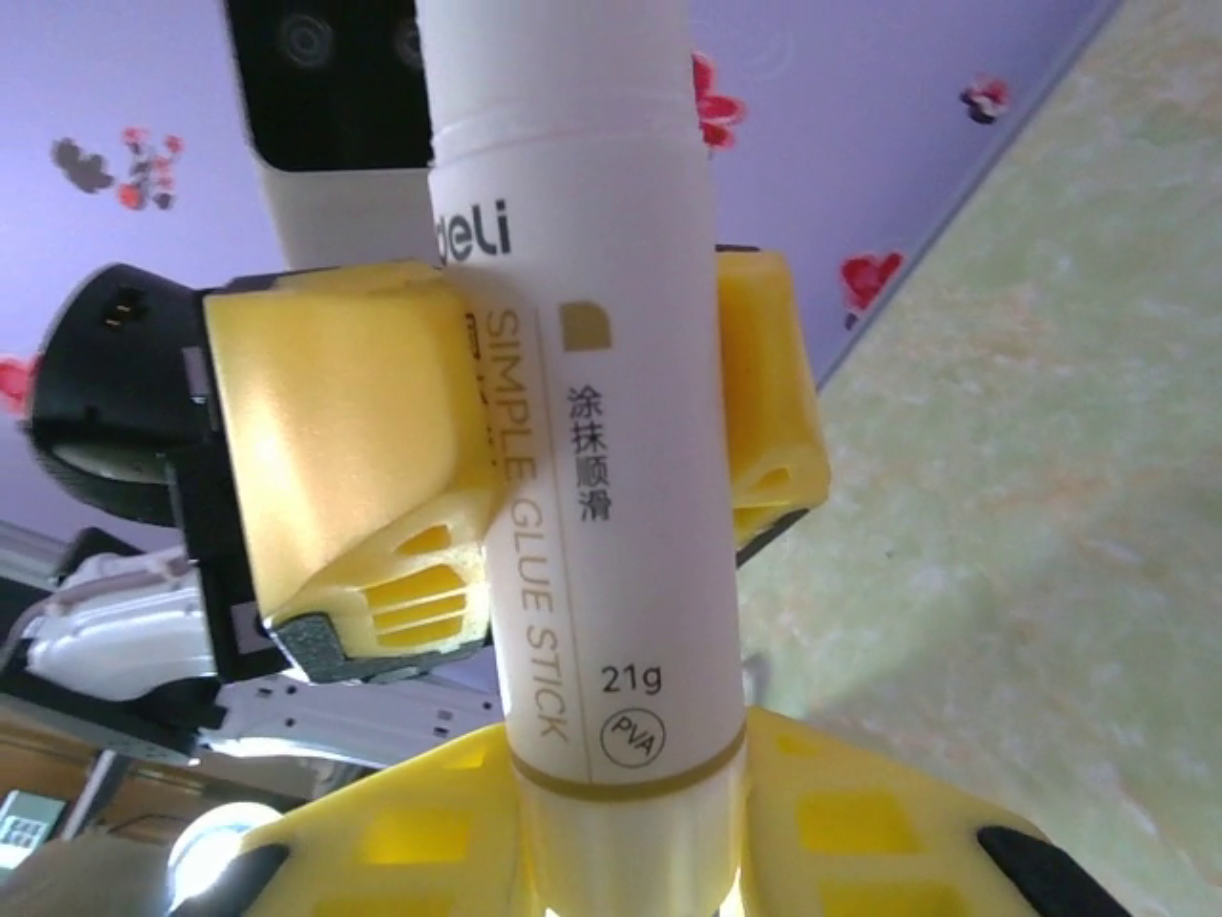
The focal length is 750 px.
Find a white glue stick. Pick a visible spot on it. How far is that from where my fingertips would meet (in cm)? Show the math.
Where the fingertips would meet: pixel (630, 751), depth ≈ 9.3 cm
White glue stick: pixel (569, 182), depth ≈ 5.7 cm
Ahead = object depth - fingertip depth = 5.7 - 9.3 = -3.6 cm
Right of the fingertips ≈ -0.5 cm
Down from the fingertips ≈ -5.8 cm
Distance = √(ahead² + right² + down²) = √((-3.6)² + (-0.5)² + (-5.8)²) = 6.8 cm
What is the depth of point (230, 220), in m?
0.595
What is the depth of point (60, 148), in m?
0.555
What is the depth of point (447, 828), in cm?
7.2
